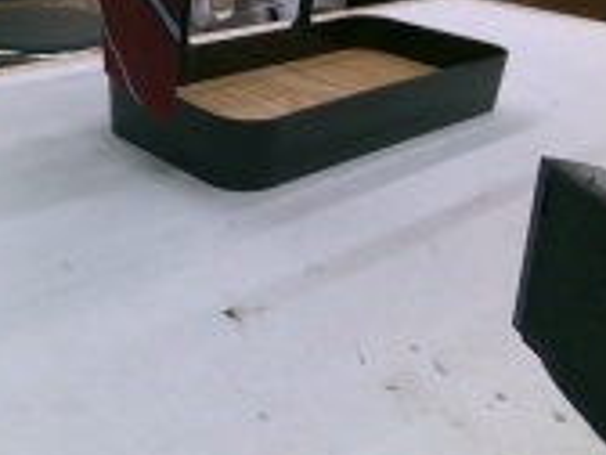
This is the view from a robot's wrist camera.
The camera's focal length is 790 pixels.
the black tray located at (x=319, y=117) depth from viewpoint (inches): 12.6
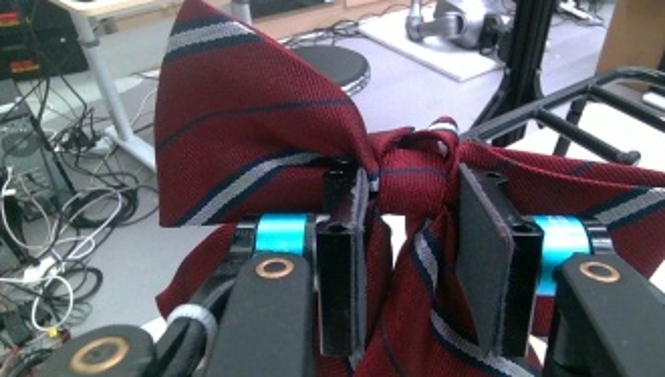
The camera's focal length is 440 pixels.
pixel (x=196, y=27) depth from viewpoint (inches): 3.5
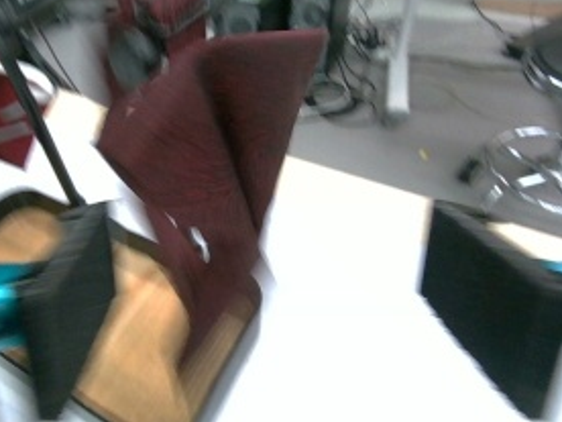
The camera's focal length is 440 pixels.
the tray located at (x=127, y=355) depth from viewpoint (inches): 9.0
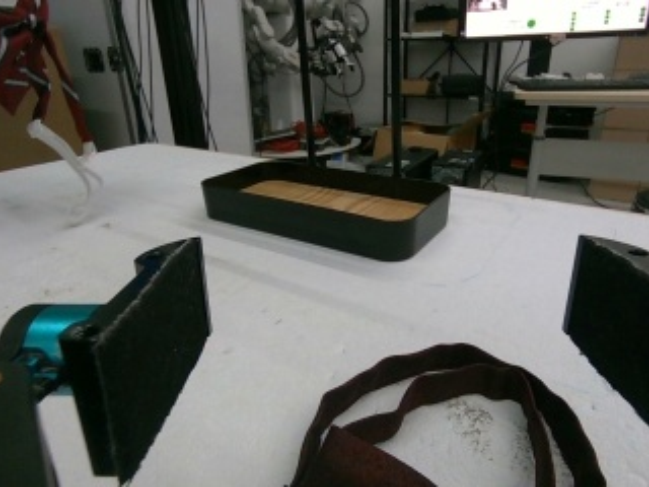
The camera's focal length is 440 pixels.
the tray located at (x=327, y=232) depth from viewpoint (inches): 12.5
